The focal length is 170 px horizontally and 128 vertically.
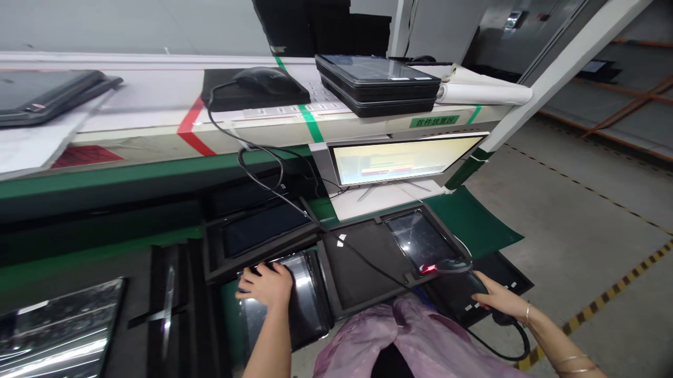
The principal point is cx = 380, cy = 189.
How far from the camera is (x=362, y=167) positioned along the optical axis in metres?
0.505

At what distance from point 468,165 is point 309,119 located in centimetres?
54.5

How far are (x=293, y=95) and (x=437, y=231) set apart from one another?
62.7cm

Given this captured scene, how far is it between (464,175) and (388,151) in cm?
37.0

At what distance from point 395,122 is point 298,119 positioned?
16.9cm

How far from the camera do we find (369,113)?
0.909ft

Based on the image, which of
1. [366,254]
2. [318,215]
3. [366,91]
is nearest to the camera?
[366,91]

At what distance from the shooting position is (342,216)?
615mm

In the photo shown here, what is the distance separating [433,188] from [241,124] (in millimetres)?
683

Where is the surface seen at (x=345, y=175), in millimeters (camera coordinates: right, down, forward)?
(-111, -58, 535)

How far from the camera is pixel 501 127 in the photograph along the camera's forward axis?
44.7 cm

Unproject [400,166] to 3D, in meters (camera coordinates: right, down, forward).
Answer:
(0.068, -0.101, 0.561)

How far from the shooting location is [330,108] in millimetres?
295

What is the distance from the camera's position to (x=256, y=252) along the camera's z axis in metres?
0.456

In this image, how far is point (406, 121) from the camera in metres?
0.327

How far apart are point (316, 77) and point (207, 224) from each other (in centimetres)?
66.2

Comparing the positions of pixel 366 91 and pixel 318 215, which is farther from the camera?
pixel 318 215

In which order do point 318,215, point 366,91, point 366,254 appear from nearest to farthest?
point 366,91 → point 366,254 → point 318,215

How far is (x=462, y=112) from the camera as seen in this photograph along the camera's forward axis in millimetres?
364

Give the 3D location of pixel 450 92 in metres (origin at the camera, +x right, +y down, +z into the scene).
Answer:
(0.138, -0.250, 0.326)

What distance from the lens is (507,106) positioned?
1.339 ft

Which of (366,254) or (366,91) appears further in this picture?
(366,254)

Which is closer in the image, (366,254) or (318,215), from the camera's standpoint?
(366,254)
